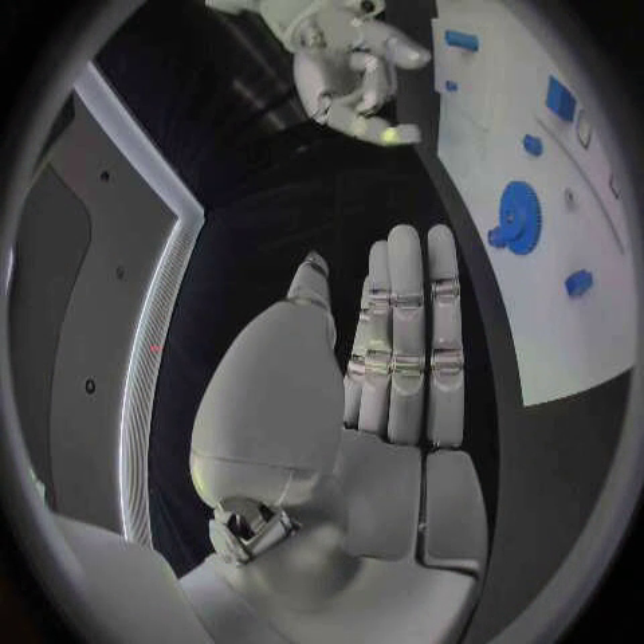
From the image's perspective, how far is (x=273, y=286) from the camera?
83.5 cm

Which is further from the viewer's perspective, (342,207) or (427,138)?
(342,207)

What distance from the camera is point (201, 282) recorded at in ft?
3.466

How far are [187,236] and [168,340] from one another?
2.738 ft

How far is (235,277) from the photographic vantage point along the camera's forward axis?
953mm

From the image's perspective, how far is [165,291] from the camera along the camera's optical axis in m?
1.076

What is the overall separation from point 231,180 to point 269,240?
2.930 ft

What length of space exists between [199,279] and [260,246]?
524 mm

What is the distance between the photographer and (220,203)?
148.8 cm

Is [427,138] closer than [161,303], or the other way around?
[427,138]

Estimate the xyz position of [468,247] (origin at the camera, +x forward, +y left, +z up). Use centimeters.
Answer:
(23.4, -23.9, 9.9)

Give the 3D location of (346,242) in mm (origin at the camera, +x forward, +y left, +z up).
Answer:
(807, -105, 297)

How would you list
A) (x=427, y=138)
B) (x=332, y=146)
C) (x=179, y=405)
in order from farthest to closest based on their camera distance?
(x=332, y=146), (x=179, y=405), (x=427, y=138)

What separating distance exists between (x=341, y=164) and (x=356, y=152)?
0.130 meters

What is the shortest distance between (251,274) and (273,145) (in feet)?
2.972

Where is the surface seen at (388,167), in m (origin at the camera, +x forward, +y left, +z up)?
(0.809, -0.346, 0.670)

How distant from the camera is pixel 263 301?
0.818 m

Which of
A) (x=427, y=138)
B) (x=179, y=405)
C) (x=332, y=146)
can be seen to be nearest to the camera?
(x=427, y=138)

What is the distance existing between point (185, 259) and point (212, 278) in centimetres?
56.3

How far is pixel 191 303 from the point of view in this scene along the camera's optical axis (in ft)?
3.318

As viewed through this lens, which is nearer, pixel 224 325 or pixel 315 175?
pixel 224 325

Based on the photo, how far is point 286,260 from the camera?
87.0 cm

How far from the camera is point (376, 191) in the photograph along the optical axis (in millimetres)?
863
